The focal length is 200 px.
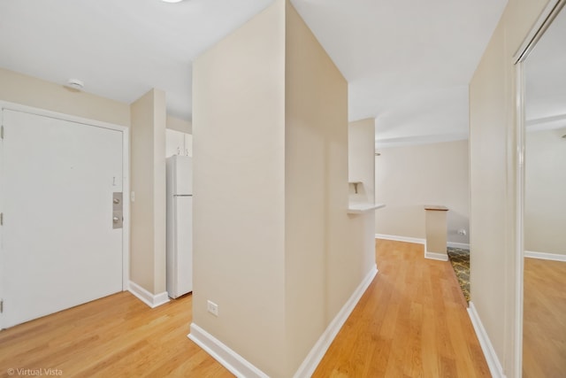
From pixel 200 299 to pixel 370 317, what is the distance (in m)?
1.68

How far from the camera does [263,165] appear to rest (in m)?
1.27

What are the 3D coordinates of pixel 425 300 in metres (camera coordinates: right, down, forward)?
(1.66, 1.30, 2.35)

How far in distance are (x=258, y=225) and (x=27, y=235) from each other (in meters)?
2.49

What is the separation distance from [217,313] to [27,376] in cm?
133

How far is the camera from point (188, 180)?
2488 millimetres

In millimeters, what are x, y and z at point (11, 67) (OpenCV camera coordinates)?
(-2529, -1127, 1880)

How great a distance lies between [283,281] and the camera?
1.19 meters

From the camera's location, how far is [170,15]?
1.35 metres

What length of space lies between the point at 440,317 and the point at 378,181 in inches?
153

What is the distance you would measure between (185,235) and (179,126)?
177 cm

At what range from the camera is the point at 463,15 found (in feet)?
4.43

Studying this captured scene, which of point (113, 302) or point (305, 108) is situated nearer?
point (305, 108)

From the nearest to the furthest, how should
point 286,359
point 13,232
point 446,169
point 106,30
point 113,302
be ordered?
point 286,359
point 106,30
point 13,232
point 113,302
point 446,169

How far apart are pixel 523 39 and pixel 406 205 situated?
462cm

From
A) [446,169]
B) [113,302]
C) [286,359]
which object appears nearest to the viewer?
[286,359]

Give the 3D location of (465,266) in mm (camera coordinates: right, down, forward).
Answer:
(3099, 1306, 3430)

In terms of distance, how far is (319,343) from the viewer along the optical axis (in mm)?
1564

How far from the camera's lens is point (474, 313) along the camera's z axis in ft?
6.34

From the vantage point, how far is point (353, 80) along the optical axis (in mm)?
2182

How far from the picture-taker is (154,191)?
7.54ft

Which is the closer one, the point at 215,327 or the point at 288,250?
the point at 288,250

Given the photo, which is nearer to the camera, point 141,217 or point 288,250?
point 288,250
